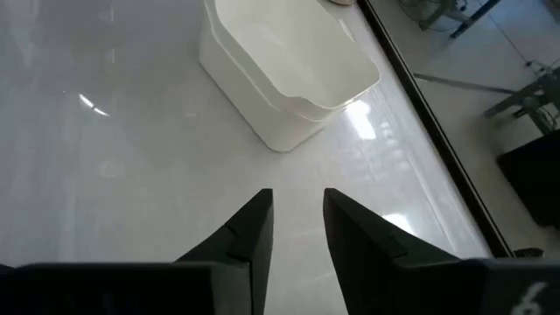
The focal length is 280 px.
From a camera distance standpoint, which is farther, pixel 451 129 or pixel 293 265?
pixel 451 129

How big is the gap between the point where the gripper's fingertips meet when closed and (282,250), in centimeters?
20.2

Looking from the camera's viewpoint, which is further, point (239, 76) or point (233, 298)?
point (239, 76)

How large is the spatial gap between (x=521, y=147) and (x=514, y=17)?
3234 millimetres

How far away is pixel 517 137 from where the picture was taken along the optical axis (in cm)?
276.2

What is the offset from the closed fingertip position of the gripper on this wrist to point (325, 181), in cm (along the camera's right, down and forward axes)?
(4.9, 1.4, 25.4)

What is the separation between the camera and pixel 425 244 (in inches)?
2.62

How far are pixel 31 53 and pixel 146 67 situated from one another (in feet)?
0.344

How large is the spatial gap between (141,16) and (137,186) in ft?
0.781

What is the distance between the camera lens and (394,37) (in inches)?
107.23

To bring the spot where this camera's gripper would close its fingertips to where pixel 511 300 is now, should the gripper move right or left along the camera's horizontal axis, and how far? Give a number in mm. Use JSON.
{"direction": "right", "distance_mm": 20}

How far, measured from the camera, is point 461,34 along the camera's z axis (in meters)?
3.479

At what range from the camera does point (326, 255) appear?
31.3 cm

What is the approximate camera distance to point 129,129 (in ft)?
0.944

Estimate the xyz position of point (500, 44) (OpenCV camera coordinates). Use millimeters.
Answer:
(2985, -1500, 3806)

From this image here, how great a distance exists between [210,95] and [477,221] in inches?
17.79

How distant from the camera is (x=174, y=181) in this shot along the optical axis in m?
0.282

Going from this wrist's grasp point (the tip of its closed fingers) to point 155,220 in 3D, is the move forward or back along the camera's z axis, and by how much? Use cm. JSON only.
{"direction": "forward", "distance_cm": 14.8}

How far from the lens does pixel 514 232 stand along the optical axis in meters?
1.995

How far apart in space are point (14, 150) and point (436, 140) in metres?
0.578

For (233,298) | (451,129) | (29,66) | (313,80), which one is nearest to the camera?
(233,298)

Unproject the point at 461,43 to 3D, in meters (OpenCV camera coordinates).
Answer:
(2.169, -1.330, 3.350)

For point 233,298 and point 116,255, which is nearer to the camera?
point 233,298

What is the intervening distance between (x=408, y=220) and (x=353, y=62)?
22.6cm

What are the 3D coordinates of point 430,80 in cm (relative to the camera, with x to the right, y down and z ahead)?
(139.4, -69.5, 261.1)

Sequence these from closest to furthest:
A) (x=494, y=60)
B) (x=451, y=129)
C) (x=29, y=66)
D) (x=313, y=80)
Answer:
(x=29, y=66)
(x=313, y=80)
(x=451, y=129)
(x=494, y=60)

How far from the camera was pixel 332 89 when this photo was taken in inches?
16.03
